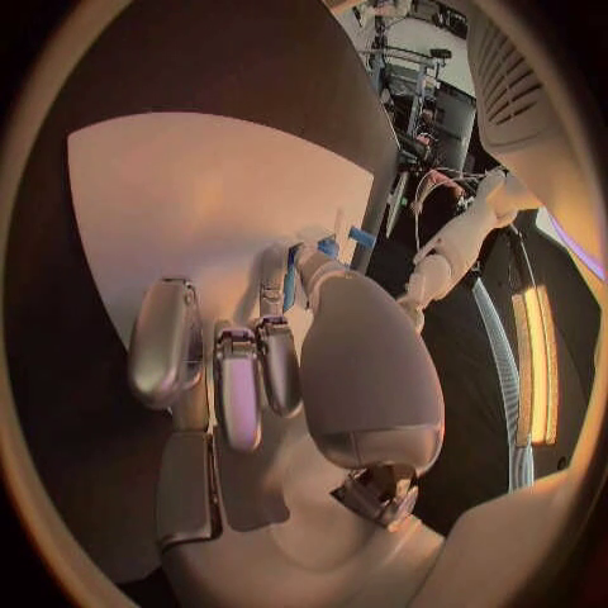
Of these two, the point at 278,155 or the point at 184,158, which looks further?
the point at 278,155

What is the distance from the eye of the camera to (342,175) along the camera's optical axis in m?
0.174

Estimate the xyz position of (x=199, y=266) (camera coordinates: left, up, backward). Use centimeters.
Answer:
(5.4, 1.6, -8.2)

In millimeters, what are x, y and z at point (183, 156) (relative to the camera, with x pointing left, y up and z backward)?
(50, 51, -52)

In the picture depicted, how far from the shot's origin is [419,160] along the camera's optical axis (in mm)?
424

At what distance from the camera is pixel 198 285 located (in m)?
0.085

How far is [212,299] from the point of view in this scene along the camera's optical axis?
0.318ft

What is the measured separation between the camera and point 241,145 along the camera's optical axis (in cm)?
7.2

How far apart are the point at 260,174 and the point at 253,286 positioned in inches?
2.54

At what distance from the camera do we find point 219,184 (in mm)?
73

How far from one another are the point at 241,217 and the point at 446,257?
0.462 m

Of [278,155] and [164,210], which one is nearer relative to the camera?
[164,210]

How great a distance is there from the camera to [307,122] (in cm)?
10.0

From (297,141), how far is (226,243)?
77 mm

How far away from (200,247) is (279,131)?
0.247 feet

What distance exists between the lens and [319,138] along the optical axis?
0.388 ft

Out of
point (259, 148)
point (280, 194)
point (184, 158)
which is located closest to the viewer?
point (184, 158)

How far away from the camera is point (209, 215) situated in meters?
0.076

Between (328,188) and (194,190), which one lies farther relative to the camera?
(328,188)

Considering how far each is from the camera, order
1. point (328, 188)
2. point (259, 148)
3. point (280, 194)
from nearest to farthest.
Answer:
point (259, 148), point (280, 194), point (328, 188)

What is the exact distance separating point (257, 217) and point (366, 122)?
21.1cm

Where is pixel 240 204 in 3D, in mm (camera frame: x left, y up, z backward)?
(34, 46, -88)
